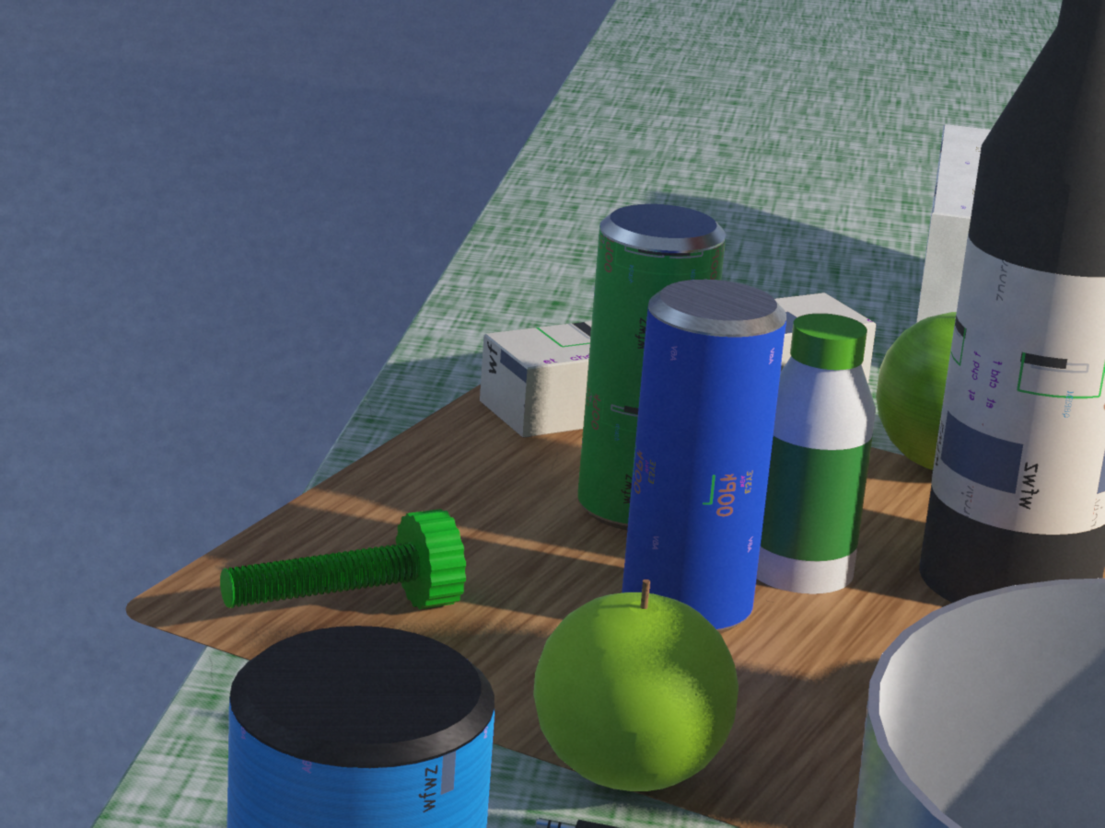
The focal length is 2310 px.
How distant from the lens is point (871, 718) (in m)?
0.636

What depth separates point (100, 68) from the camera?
4092 millimetres

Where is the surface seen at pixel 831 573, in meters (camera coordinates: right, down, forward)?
(0.115, 0.066, 0.956)

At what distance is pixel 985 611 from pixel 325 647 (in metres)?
0.204

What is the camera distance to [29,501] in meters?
2.474

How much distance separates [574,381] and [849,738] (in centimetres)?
28.7

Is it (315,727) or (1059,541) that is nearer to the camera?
(315,727)

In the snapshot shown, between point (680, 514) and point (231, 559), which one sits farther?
point (231, 559)

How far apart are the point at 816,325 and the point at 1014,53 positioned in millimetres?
1000

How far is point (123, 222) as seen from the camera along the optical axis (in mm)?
3336

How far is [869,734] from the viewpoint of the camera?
636 millimetres

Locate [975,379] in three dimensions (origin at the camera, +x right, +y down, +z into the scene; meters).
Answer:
(0.169, -0.014, 0.923)

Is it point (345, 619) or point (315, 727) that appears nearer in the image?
point (315, 727)

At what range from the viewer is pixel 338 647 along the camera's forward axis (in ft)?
2.177

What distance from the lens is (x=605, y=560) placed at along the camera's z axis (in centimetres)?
97.1

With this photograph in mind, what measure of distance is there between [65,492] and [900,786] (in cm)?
199.1

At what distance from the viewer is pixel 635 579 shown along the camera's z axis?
0.915m

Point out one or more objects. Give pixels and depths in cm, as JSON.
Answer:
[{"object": "can", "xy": [704, 445], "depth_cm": 87.8}, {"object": "bolt", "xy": [408, 563], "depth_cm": 90.8}]
